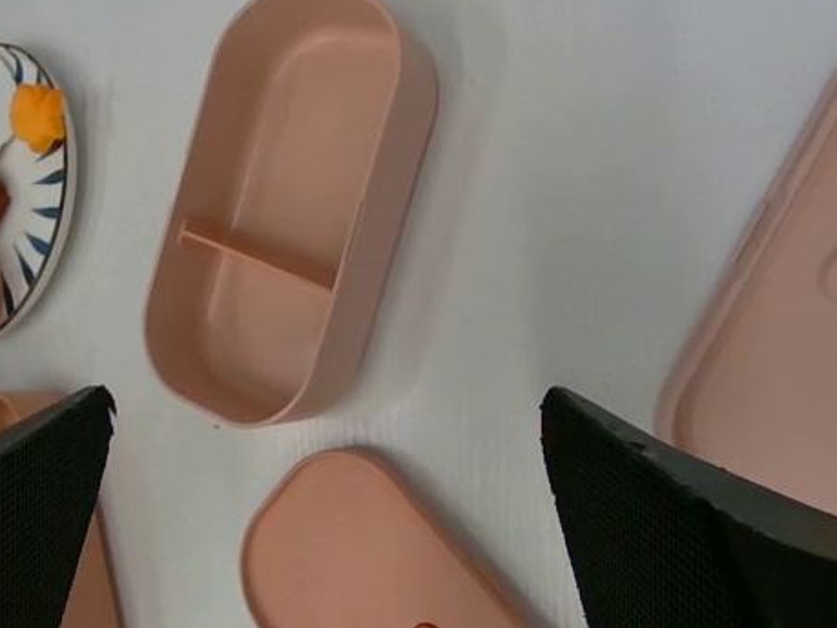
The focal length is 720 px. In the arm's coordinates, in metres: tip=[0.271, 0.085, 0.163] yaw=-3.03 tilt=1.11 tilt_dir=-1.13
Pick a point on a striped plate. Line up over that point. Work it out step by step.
Striped plate: at (20, 258)
Where the gripper would land: (538, 401)
Offset right in the image: about -0.321 m
Offset up in the image: about 0.087 m
Image right, in the arm's axes = (cos(yaw), sin(yaw)) = (cos(-3.03), sin(-3.03)) = (-0.994, -0.111)
Image up, in the arm's axes = (-sin(yaw), cos(yaw)) = (0.111, -0.994)
Move = offset right * image right + offset up * image up = -0.321 * (-0.994, -0.111) + 0.087 * (0.111, -0.994) = (0.329, -0.051) m
Target = tip + move = (0.271, 0.085) + (0.329, -0.051) = (0.600, 0.034) m
Length of the move = sqrt(0.329^2 + (-0.051)^2) = 0.333 m
Lined up already (within 0.02 m)? 0.333 >= 0.02, so no
